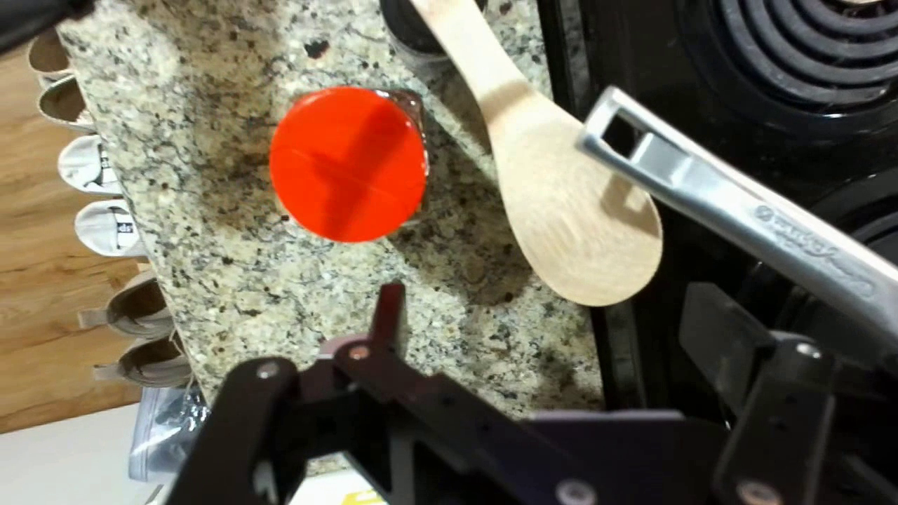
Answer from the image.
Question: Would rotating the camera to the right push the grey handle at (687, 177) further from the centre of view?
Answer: no

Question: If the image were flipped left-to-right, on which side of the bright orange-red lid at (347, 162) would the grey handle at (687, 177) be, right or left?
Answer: left

